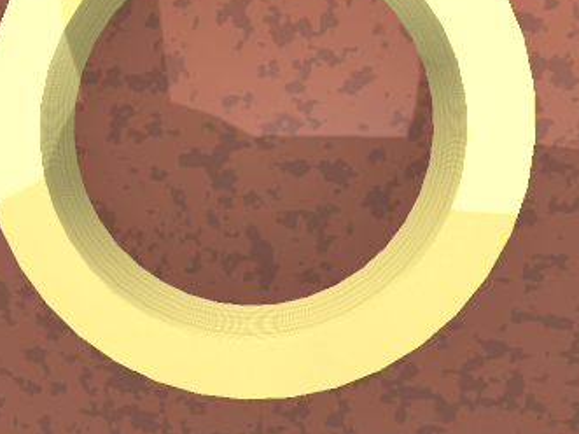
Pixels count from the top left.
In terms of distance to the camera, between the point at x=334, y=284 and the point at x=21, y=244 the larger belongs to the point at x=334, y=284.
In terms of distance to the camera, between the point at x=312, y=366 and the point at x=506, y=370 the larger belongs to the point at x=506, y=370.
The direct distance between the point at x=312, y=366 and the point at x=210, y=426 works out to 4 centimetres.
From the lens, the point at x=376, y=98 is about 15 centimetres away.
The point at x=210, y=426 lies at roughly 16 centimetres from the camera.
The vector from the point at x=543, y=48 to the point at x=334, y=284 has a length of 6 centimetres.
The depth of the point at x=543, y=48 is 15 centimetres.
